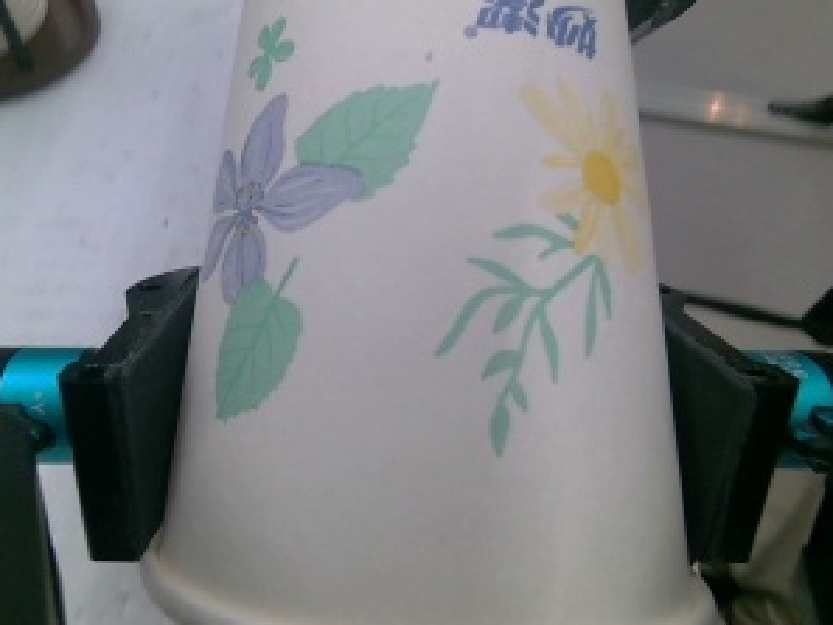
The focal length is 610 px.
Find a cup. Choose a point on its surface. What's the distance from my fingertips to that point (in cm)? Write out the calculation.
Where the fingertips would meet: pixel (394, 343), depth ≈ 11.4 cm
Cup: pixel (422, 290), depth ≈ 6.5 cm
Ahead = object depth - fingertip depth = 6.5 - 11.4 = -4.9 cm
Right of the fingertips ≈ -0.1 cm
Down from the fingertips ≈ -0.9 cm
Straight-line distance = √(ahead² + right² + down²) = √((-4.9)² + (-0.1)² + (-0.9)²) = 5.0 cm
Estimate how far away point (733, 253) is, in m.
1.013
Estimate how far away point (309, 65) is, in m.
0.074
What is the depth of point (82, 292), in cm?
24.7
